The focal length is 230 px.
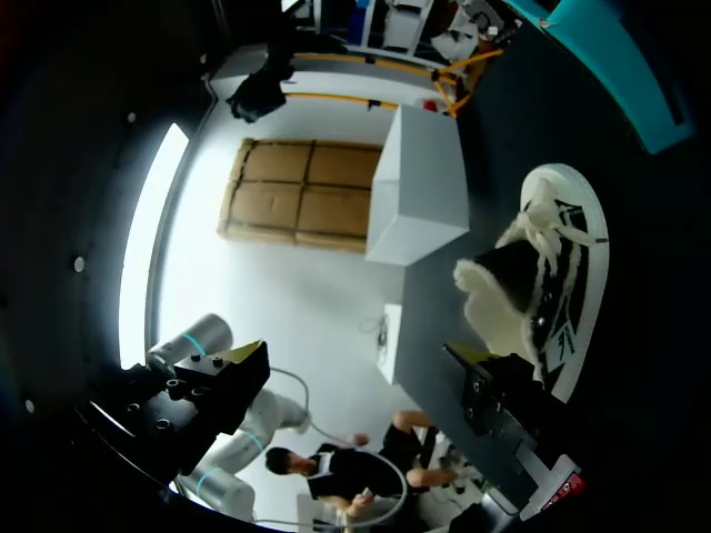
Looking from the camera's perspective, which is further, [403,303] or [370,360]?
[370,360]

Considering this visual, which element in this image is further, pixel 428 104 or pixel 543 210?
pixel 428 104

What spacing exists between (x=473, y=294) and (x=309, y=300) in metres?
1.419

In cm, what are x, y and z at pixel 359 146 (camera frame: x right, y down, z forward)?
(2.5, -87.5, 160.5)

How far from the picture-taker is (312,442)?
1.353 meters

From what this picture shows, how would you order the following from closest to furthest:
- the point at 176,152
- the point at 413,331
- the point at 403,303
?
1. the point at 413,331
2. the point at 403,303
3. the point at 176,152

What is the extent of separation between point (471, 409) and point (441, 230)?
0.381m

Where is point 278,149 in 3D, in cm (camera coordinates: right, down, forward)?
(-59.3, -87.1, 158.2)

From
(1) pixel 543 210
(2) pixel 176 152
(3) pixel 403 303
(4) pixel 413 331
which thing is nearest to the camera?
(1) pixel 543 210

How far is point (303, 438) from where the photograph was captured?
1.352 metres

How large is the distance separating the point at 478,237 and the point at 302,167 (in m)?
1.490

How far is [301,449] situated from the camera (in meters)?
1.330

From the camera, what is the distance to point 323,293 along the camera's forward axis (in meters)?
1.546

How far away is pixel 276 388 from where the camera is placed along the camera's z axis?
1.400 meters

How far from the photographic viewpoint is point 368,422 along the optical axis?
1435 mm

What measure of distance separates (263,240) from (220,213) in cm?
40.1

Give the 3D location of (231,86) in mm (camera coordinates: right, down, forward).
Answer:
(-1247, -1780, 1606)

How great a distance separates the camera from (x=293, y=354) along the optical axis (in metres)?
1.461

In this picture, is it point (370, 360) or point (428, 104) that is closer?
point (370, 360)

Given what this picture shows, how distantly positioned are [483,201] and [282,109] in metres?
2.114

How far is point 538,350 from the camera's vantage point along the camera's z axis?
0.118m

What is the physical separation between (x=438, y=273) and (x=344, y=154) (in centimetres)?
137.8

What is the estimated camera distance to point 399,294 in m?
1.577
